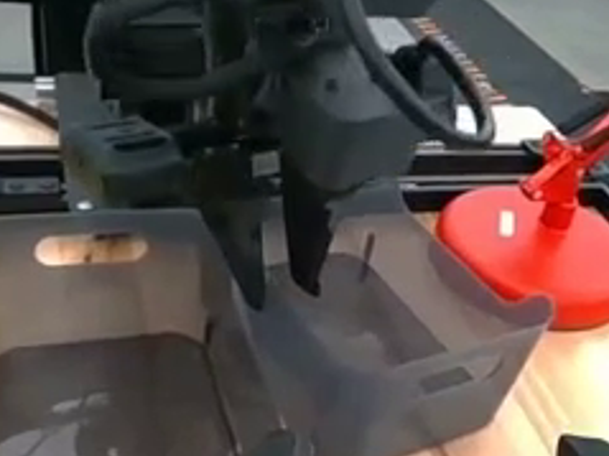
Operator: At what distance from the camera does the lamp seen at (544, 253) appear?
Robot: Its depth is about 57.7 cm.
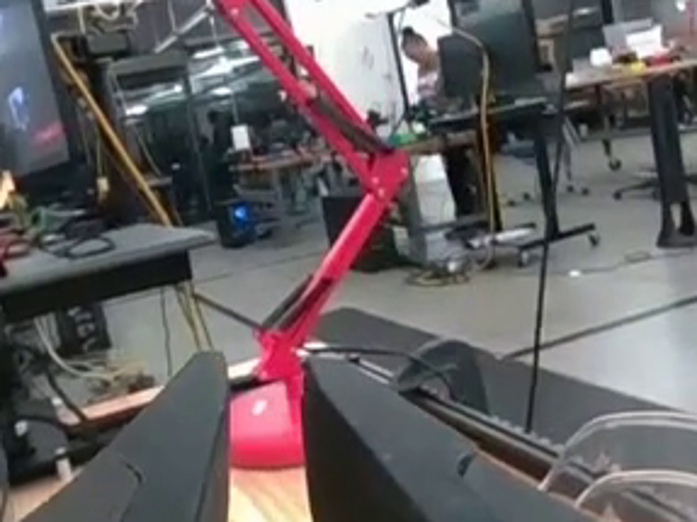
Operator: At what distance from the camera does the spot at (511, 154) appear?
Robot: Its depth is about 538.0 cm.
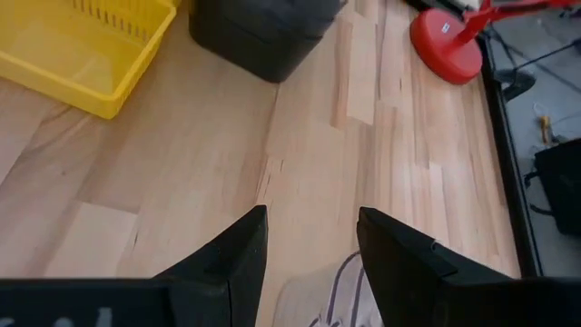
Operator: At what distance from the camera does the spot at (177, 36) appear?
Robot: Its depth is about 31.6 cm.
